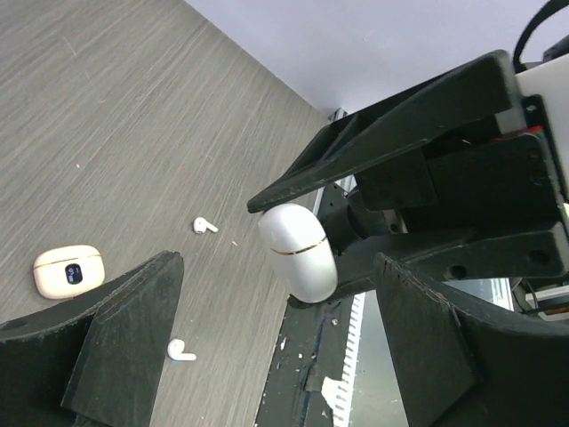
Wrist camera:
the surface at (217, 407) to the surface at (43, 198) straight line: 26.9 cm
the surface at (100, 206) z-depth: 36.4 cm
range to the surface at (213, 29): 59.3 cm
